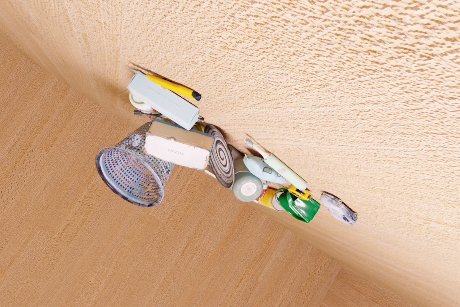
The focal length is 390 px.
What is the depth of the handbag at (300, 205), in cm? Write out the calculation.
Opposite edges: (274, 195), (317, 211)
Physical size across the line of sight ≈ 13.9 cm
Apparent size = √((317 − 274)² + (211 − 195)²) = 46 px
Depth = focal length × physical size ÷ apparent size = 390 × 13.9 ÷ 46 = 117.8 cm
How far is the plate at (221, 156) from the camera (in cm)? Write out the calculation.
Opposite edges: (215, 126), (225, 187)
Physical size across the line of sight ≈ 16.4 cm
Apparent size = √((225 − 215)² + (187 − 126)²) = 62 px
Depth = focal length × physical size ÷ apparent size = 390 × 16.4 ÷ 62 = 103.2 cm
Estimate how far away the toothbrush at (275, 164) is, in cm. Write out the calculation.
Opposite edges: (245, 138), (306, 188)
Physical size across the line of sight ≈ 18.5 cm
Apparent size = √((306 − 245)² + (188 − 138)²) = 79 px
Depth = focal length × physical size ÷ apparent size = 390 × 18.5 ÷ 79 = 91.3 cm
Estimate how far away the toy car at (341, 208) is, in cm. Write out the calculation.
Opposite edges: (321, 193), (355, 222)
Physical size across the line of sight ≈ 10.9 cm
Apparent size = √((355 − 321)² + (222 − 193)²) = 45 px
Depth = focal length × physical size ÷ apparent size = 390 × 10.9 ÷ 45 = 94.5 cm
